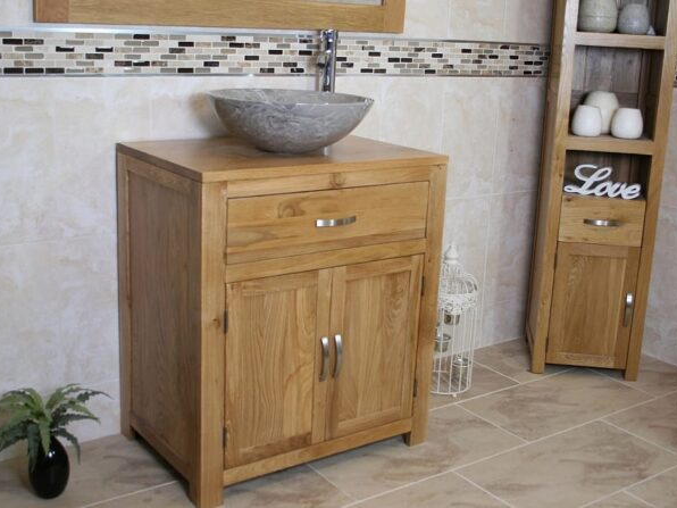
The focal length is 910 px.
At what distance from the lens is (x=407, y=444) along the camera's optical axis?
99.7 inches

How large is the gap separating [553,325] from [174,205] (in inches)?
58.9

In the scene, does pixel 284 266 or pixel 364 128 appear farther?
pixel 364 128

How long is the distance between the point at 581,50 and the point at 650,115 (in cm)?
32

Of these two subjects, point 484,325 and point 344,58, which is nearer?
point 344,58

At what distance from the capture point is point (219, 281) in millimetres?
2024

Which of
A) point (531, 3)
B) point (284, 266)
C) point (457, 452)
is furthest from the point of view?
point (531, 3)

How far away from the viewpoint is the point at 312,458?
232 cm

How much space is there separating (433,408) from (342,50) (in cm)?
111

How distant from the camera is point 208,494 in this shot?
2.14 metres

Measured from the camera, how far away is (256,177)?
201 cm

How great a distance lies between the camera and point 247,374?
2.14 m

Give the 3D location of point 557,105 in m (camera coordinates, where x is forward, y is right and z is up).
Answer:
(2.89, 0.70, 0.47)

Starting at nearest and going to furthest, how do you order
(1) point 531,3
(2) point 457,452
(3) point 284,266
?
(3) point 284,266 < (2) point 457,452 < (1) point 531,3

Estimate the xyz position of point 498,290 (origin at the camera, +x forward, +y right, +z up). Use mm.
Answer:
(3316, 583, -133)

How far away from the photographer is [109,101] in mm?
2278

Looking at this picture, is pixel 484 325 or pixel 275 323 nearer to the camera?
pixel 275 323

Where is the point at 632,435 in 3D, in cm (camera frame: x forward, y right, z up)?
(265, 86, -53)

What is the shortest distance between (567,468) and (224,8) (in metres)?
1.52

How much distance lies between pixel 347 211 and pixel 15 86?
0.84m

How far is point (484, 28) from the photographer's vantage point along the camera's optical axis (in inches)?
117

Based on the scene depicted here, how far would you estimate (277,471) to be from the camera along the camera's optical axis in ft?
7.59

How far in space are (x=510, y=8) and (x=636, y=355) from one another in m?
1.23
